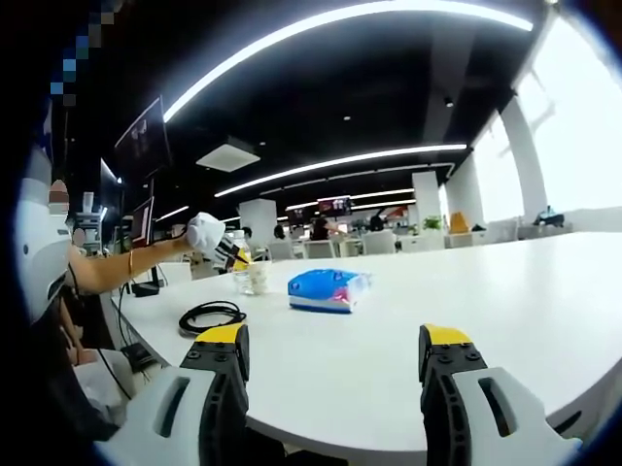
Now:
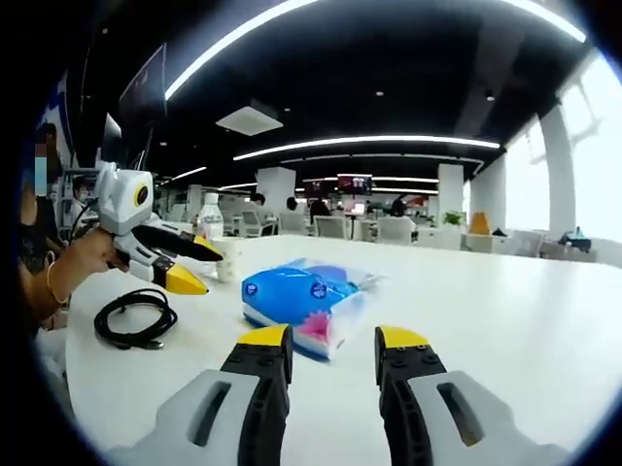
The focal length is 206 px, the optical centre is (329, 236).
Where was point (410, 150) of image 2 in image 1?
[383, 166]
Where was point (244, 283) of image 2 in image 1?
[289, 283]
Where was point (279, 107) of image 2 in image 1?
[254, 141]
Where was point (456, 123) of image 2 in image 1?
[422, 133]
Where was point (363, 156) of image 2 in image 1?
[339, 178]
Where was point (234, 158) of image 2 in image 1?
[215, 195]
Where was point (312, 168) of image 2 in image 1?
[291, 196]
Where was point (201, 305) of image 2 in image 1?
[255, 307]
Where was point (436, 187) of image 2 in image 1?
[413, 196]
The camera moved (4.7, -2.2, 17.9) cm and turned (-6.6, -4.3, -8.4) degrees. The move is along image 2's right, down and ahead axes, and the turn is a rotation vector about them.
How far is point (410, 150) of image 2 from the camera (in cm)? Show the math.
Match in image 1: (383, 166)
Lens distortion: too large to triangulate
Depth ≈ 482.0 cm
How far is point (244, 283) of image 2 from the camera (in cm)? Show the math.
Match in image 1: (289, 283)
Lens distortion: too large to triangulate
Depth ≈ 23.8 cm
